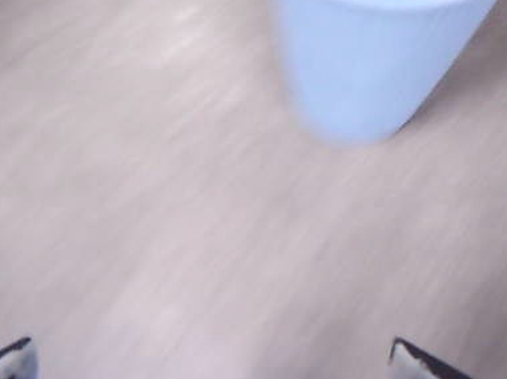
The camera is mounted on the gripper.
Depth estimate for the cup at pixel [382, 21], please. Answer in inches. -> About 6.7 inches.
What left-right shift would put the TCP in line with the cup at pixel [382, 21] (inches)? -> From here, 1.9 inches to the right.
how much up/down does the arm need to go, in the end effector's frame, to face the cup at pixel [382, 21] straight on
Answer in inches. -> Move 2.7 inches up.
